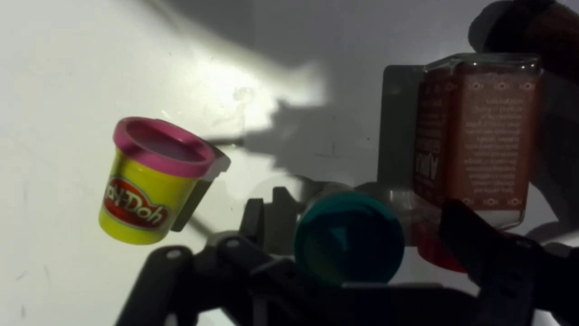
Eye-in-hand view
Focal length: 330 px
Input: Kindly provide the distance between the red-capped bottle at (479,145) and the upright teal-lidded tub at (348,235). Use centimeters.
Output: Looks like 7.4 centimeters.
Input: Kindly provide the distance between the point at (135,214) and the point at (372,24). Use centimeters.
Output: Looks like 16.3 centimeters.
Input: Kindly provide the distance between the point at (249,142) and the point at (100,66). Use centimeters.
Output: Looks like 9.6 centimeters.
Input: Kindly provide the distance between the point at (302,252) and the point at (439,240). Use centimeters.
Output: Looks like 7.0 centimeters.
Input: For this photo, is the point at (249,142) or the red-capped bottle at (479,145) closer to the camera?
Output: Pretty sure it's the red-capped bottle at (479,145).
Input: Is it the case that the point at (446,52) is closer to the camera than the upright teal-lidded tub at (348,235)? (Y/N)
Output: N
